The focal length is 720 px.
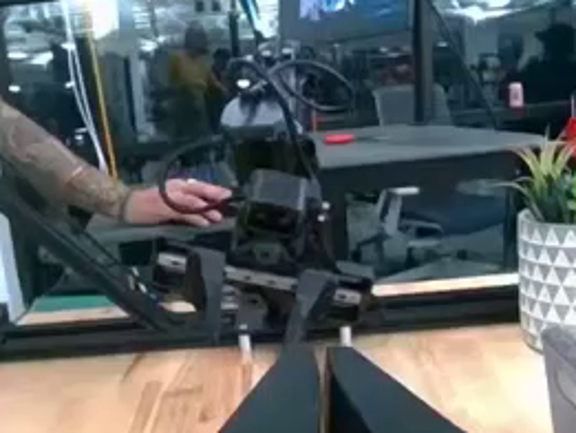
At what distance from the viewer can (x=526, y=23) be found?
12.039 ft

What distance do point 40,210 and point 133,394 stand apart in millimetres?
270

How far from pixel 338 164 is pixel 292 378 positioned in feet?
3.56

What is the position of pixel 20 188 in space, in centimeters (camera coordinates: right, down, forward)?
(-30.8, -3.1, 80.8)

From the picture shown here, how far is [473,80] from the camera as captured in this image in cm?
356.3

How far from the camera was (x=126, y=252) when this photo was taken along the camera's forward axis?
1.14 m

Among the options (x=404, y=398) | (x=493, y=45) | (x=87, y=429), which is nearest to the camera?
(x=404, y=398)

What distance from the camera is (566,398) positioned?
483 millimetres

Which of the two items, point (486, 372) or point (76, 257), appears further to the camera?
point (76, 257)

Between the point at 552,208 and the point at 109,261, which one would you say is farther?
the point at 109,261

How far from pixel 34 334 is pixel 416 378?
1.455ft

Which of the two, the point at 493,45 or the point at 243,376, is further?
the point at 493,45

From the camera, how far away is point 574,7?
3664 mm

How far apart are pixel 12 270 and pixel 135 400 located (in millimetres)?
3080

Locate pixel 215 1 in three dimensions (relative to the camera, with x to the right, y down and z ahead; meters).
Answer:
(-0.384, -1.105, 3.735)

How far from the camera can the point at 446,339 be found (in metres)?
0.75

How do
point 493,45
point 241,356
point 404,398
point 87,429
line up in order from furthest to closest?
point 493,45 → point 241,356 → point 87,429 → point 404,398

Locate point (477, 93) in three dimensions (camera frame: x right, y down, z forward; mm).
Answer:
(908, -586, 3549)

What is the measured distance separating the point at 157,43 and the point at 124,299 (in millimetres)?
3156

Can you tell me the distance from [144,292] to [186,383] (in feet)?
0.55

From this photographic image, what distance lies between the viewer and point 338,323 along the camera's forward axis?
625 mm

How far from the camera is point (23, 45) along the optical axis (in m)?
3.83

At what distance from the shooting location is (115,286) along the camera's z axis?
808 mm
